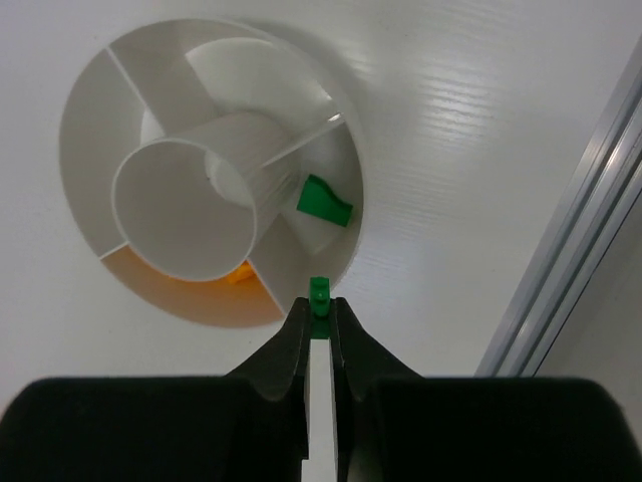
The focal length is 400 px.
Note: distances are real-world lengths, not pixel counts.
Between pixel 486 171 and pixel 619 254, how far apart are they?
0.441 ft

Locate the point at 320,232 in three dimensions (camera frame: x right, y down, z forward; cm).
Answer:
(-0.5, -0.9, 26.0)

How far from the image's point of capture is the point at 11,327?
0.362 meters

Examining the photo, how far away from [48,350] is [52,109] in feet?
0.751

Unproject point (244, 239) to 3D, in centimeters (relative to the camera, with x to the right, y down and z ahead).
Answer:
(-4.2, -0.3, 19.7)

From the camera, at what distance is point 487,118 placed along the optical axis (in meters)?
0.241

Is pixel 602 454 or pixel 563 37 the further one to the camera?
pixel 563 37

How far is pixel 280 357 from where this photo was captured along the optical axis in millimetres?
86

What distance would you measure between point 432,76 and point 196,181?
0.507 feet

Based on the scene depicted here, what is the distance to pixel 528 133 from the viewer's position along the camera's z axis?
0.242 m

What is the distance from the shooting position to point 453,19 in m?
0.222

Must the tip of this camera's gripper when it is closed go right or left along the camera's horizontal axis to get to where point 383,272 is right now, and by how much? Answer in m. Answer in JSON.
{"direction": "right", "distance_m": 0.044}

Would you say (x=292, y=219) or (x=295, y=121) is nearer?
(x=295, y=121)

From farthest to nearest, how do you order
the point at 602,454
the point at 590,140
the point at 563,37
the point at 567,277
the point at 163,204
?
1. the point at 567,277
2. the point at 590,140
3. the point at 563,37
4. the point at 163,204
5. the point at 602,454

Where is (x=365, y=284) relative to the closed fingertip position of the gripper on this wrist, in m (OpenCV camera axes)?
(0.031, 0.008, 0.151)

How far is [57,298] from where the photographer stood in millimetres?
341

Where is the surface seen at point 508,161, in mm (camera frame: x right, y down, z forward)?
(115, -54, 250)

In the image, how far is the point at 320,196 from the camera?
0.233 meters

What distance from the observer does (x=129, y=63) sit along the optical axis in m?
0.169

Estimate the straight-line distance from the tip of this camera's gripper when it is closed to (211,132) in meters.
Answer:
0.087

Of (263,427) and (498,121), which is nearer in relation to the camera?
(263,427)

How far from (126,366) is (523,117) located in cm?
38.3

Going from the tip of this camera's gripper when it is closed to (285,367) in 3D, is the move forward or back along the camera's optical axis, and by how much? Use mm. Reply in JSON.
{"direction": "back", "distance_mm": 68}

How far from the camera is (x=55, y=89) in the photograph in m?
0.265

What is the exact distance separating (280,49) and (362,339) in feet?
0.614

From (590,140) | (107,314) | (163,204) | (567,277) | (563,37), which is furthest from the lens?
(107,314)

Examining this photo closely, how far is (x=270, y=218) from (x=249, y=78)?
0.321 ft
